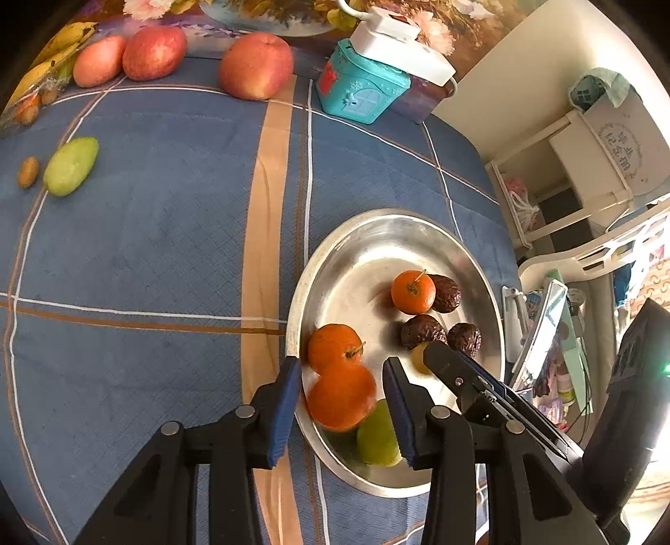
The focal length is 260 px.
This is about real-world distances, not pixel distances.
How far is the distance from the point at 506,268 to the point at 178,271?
16.66 inches

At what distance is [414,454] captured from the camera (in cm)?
6.2

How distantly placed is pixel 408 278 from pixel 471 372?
0.304 ft

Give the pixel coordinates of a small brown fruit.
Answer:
(27, 172)

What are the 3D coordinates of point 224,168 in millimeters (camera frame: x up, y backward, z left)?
(95, -164, 86)

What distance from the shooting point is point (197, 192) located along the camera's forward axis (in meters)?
0.15

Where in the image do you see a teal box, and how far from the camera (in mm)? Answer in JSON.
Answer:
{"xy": [359, 90], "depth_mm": 208}

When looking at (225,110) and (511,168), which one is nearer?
(225,110)

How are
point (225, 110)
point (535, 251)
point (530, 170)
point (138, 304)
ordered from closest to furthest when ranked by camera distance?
point (138, 304), point (225, 110), point (535, 251), point (530, 170)

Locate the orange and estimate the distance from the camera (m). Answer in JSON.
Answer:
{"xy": [341, 398], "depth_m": 0.118}

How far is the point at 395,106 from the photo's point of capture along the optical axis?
299 millimetres

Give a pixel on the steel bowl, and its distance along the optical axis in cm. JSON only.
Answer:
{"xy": [377, 226], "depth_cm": 19.2}

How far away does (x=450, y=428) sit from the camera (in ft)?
0.22

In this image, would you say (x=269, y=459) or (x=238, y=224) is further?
(x=238, y=224)

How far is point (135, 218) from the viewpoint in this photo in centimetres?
12.9

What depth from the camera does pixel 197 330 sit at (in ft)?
0.46

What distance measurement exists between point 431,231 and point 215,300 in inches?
7.45

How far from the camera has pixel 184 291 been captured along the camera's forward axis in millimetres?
140

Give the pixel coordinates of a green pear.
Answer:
(70,166)

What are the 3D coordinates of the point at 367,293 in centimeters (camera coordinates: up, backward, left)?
(0.1, -20.4, -2.3)

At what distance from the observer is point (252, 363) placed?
15.1 centimetres

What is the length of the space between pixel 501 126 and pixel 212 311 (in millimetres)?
603
